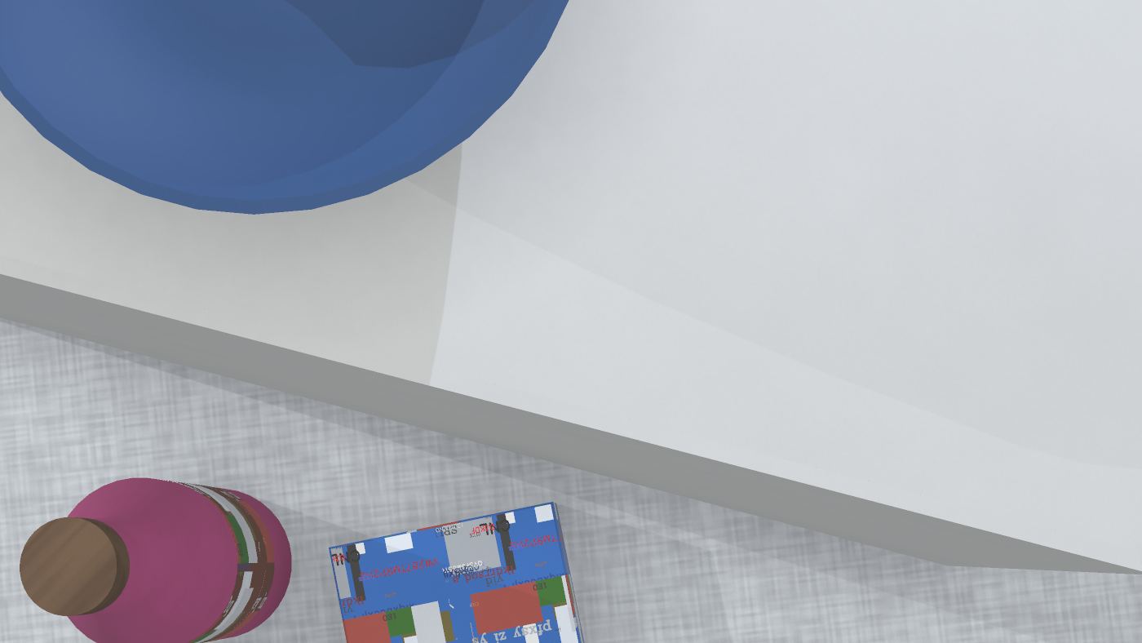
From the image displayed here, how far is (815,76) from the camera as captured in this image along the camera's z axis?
1.749 ft

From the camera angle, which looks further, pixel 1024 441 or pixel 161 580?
pixel 161 580

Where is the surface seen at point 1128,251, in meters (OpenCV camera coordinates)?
(0.122, -0.015, 0.526)

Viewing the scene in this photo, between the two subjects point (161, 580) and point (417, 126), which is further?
point (161, 580)

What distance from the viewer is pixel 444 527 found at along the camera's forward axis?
92.6cm

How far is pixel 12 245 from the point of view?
0.539m

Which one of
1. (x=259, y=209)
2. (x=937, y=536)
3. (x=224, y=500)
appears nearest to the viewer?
(x=259, y=209)

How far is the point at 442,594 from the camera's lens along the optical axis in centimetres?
92.4

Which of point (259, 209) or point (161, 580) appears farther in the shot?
point (161, 580)

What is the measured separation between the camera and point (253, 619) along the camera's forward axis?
92.1 cm

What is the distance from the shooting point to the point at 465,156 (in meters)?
0.535

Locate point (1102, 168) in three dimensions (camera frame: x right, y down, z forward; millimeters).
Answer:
(117, -34, 528)

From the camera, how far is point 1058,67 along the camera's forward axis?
0.531m

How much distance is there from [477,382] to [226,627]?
0.377 m

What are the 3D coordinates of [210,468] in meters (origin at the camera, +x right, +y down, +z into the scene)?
(-0.145, 0.059, 0.963)

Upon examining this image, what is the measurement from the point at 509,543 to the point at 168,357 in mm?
148

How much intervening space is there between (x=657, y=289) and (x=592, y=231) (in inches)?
0.76

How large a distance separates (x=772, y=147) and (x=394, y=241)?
0.087m

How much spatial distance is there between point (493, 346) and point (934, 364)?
9.7cm

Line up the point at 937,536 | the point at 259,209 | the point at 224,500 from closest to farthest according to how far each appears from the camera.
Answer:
1. the point at 259,209
2. the point at 937,536
3. the point at 224,500

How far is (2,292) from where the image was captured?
26.00 inches

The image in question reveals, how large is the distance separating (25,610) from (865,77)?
541 millimetres

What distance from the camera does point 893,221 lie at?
52.9 cm
